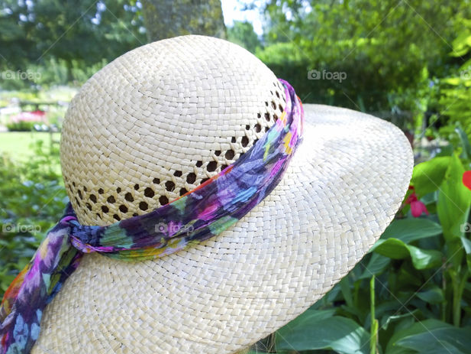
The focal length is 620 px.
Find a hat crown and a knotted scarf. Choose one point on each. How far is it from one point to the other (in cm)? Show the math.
Hat crown: pixel (162, 125), depth ≈ 51.2 cm
Knotted scarf: pixel (130, 247), depth ≈ 52.6 cm
Difference across the image ≈ 10.7 cm
Depth difference = 52.6 - 51.2 = 1.4 cm
Total distance = √(difference across the image² + depth difference²) = √(10.7² + 1.4²) = 10.8 cm
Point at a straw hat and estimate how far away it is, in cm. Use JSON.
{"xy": [233, 268], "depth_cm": 53.0}
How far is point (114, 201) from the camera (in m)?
0.53
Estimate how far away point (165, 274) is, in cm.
53.7
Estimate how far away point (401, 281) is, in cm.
104.0
